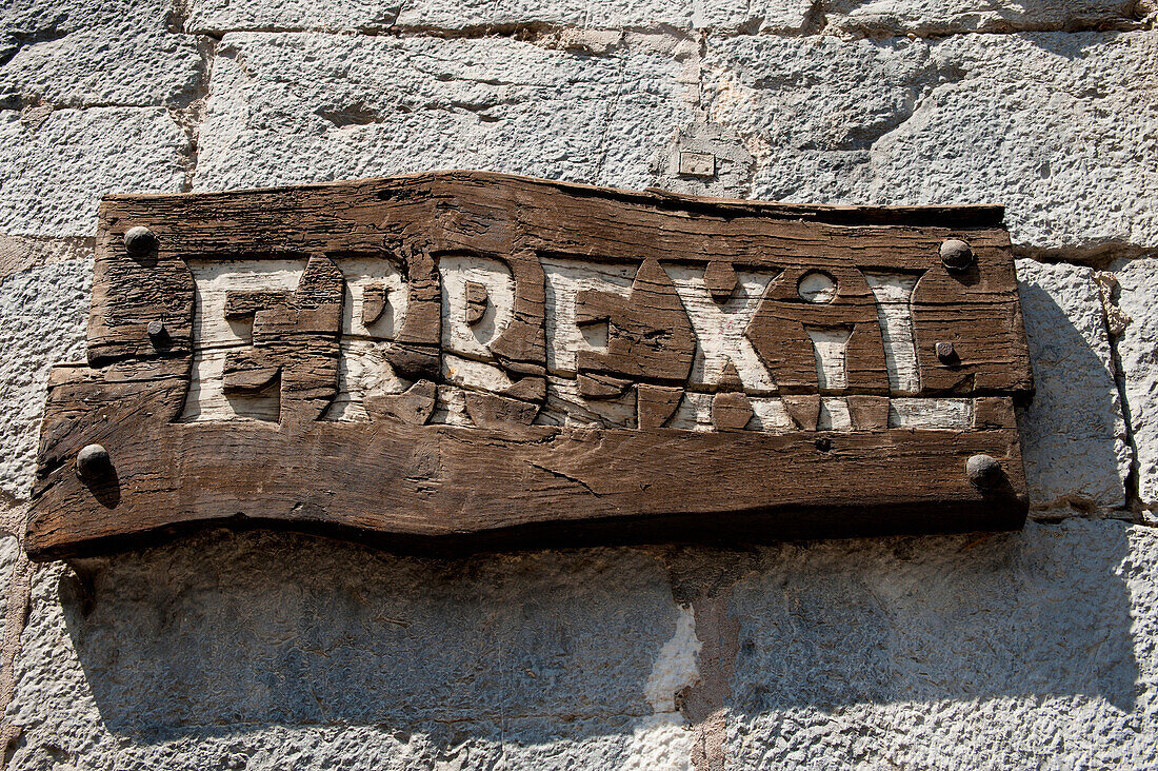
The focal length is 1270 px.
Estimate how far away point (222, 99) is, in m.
1.131
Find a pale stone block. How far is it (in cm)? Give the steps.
Pixel: (431, 111)
Edge pixels: (205, 111), (687, 111)
Size in pixels = 687 - 205 = 482 px
Actual size ≈ 42.6 cm
Distance from the camera = focal length × actual size / size in pixels = 1270 × 42.6 / 482 = 112.2 cm
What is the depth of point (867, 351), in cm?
98.8
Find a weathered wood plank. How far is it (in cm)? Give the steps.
Pixel: (534, 367)
Edge pixels: (55, 373), (1027, 359)
Size in pixels = √((1027 - 55)² + (373 - 359)²) = 972 px
Actual size ≈ 74.2 cm
Distance from the camera = focal length × actual size / size in pixels = 1270 × 74.2 / 972 = 96.9 cm
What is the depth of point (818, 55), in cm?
115.1
